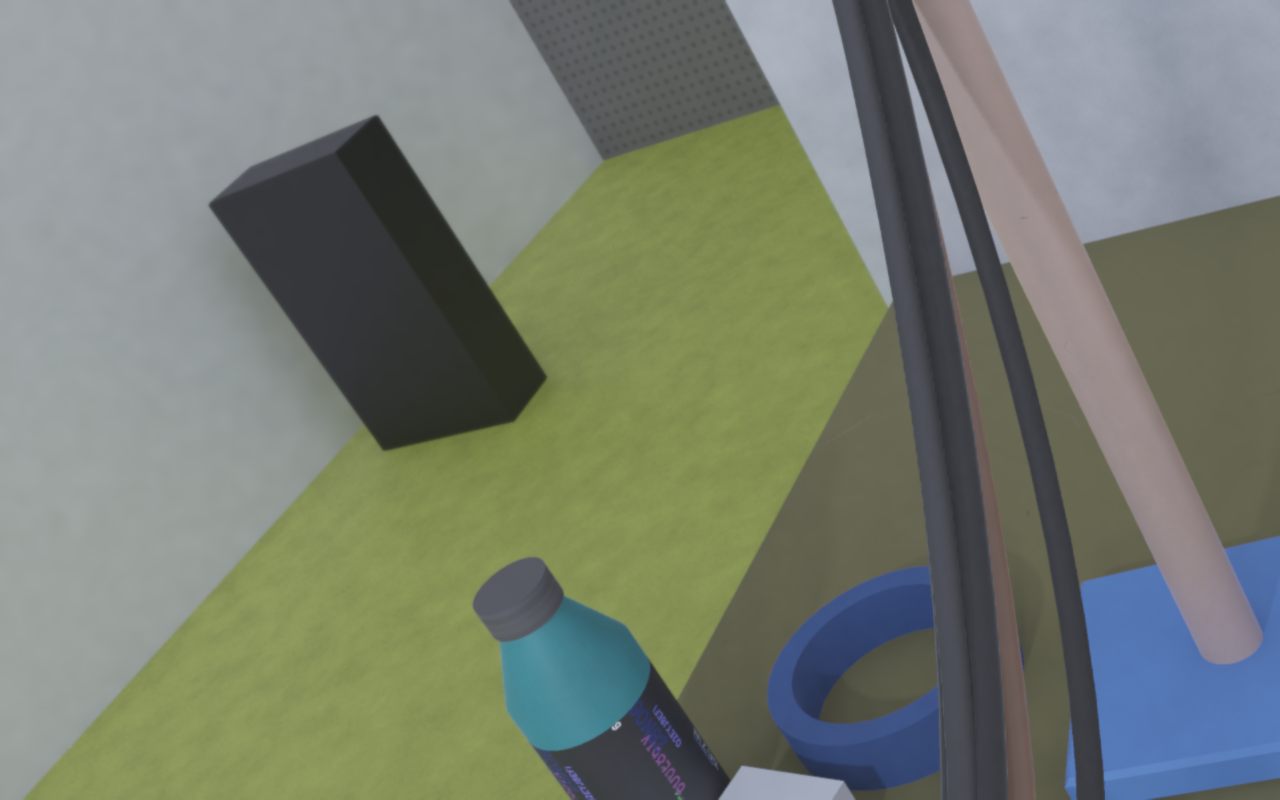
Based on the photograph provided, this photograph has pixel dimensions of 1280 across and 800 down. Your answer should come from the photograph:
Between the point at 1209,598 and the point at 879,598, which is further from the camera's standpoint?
the point at 879,598

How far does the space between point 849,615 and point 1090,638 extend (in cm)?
10.9

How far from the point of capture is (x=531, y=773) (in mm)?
2070

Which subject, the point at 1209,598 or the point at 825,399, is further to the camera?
the point at 825,399

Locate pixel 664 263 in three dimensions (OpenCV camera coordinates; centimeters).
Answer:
(5.0, -27.9, 333.0)

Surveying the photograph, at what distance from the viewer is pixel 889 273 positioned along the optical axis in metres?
0.370

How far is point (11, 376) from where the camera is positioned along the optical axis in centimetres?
287.9

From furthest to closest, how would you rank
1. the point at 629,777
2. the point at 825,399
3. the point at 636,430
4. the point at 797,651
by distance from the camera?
the point at 636,430, the point at 825,399, the point at 797,651, the point at 629,777

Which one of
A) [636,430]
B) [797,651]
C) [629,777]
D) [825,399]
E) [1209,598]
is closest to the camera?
[1209,598]

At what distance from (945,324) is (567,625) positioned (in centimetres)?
24.5

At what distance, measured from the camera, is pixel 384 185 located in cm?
288.5

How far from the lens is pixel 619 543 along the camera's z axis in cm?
245.1

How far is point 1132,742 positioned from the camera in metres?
0.536

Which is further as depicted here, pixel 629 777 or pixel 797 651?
pixel 797 651

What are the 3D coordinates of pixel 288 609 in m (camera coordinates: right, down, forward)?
(-0.619, 0.369, 2.872)

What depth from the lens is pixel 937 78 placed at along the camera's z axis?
43.0cm

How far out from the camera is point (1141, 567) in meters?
0.630

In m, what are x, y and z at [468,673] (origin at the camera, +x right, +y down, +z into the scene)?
(-0.248, 0.396, 2.361)

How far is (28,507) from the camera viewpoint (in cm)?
286.9

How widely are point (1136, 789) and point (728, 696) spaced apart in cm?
20.9

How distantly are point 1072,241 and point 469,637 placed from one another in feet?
6.718

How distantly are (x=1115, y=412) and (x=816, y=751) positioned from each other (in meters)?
0.184

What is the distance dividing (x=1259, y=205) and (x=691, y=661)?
1376 millimetres
